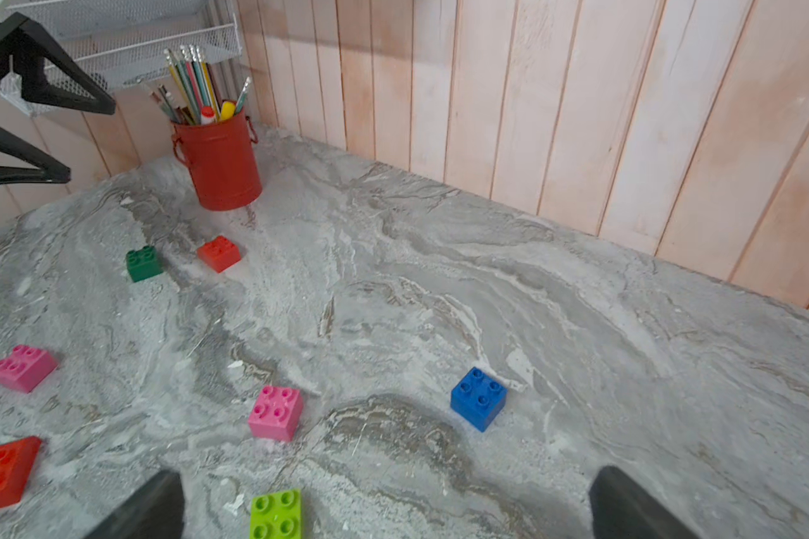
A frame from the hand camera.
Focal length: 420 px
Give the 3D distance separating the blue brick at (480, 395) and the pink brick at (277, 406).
about 16 cm
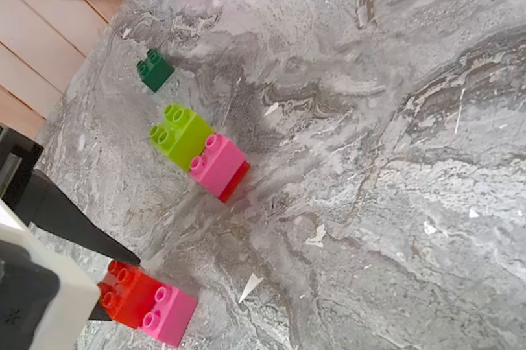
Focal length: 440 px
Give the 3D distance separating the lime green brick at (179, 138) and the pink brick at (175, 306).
about 10 cm
